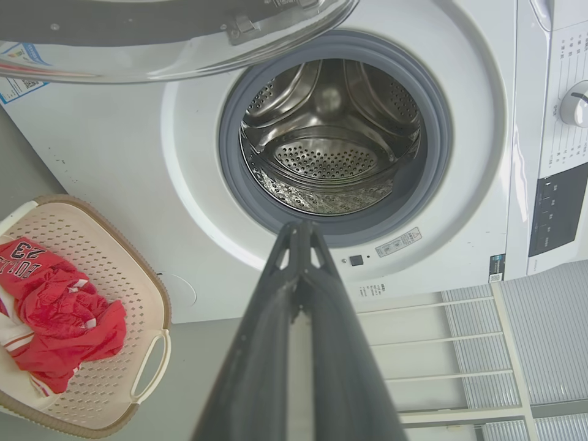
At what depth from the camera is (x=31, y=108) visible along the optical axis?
1.459 ft

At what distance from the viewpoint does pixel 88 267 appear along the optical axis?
511mm

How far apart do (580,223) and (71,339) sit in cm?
79.9

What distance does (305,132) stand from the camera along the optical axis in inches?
32.46

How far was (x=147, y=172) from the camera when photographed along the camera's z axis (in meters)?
0.484

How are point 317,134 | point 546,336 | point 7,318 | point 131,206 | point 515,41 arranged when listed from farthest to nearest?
point 546,336, point 317,134, point 131,206, point 7,318, point 515,41

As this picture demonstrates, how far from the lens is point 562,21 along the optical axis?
12.33 inches

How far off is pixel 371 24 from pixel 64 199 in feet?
1.468

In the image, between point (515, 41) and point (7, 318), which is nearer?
point (515, 41)

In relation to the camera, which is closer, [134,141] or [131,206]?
[134,141]

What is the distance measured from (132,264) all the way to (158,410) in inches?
15.07

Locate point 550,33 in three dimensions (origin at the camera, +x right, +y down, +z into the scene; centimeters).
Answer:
(29.6, -21.7, 32.0)

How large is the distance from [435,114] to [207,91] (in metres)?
0.315

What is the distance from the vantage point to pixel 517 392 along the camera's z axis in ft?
4.936

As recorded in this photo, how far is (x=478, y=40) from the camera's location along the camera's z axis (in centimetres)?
33.6

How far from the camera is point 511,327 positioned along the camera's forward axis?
1.616 m

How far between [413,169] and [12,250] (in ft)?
1.972

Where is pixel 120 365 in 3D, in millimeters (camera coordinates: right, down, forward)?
(-282, 237, 499)

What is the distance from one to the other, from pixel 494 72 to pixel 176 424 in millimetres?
912

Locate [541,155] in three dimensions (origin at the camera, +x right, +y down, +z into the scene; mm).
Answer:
(347, -92, 402)

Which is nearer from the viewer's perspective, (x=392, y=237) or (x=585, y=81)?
(x=585, y=81)

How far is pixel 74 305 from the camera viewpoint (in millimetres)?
446

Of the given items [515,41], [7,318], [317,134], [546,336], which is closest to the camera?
[515,41]
